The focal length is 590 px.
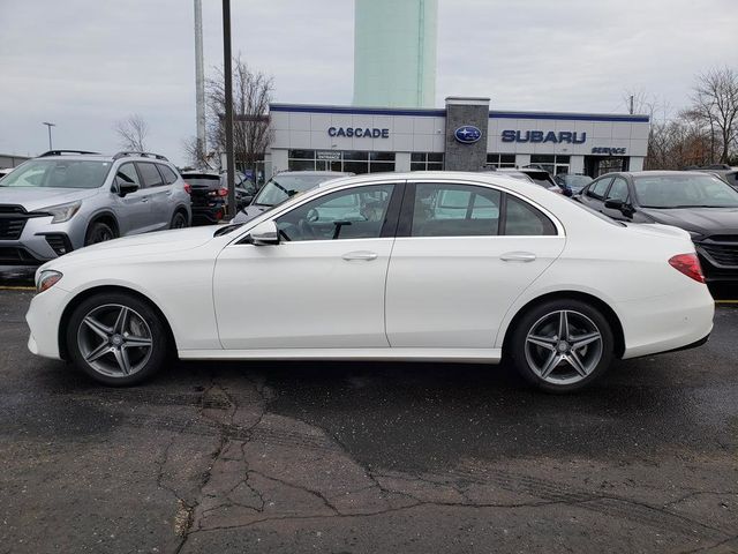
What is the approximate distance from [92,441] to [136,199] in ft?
22.1

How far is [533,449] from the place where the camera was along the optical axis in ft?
11.7

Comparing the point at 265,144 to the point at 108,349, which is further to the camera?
the point at 265,144

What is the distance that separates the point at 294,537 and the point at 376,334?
1.75 m

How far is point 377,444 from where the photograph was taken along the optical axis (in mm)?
3576

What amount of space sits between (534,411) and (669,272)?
1.38 meters

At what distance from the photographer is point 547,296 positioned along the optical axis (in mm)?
4203

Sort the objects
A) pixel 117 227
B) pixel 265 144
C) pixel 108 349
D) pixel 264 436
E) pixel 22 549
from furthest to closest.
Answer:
1. pixel 265 144
2. pixel 117 227
3. pixel 108 349
4. pixel 264 436
5. pixel 22 549

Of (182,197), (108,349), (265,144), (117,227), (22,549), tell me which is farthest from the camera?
(265,144)

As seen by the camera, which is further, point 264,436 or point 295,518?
point 264,436

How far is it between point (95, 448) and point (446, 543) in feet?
7.08

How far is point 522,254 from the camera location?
4.16 m

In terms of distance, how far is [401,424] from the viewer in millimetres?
3871

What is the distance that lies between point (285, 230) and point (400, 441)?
1725 mm

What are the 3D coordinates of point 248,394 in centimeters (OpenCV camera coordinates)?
(-89, 86, 434)

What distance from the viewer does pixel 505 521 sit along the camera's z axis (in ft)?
9.25

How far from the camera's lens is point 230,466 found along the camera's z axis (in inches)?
130

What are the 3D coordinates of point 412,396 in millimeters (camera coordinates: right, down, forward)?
(318, 877, 4336)

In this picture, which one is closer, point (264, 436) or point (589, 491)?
point (589, 491)

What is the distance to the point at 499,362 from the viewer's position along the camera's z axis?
183 inches

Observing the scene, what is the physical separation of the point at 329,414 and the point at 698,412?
102 inches

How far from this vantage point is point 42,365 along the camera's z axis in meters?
4.93

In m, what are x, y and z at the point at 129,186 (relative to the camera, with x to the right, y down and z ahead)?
(-3.73, -1.41, 9.20)
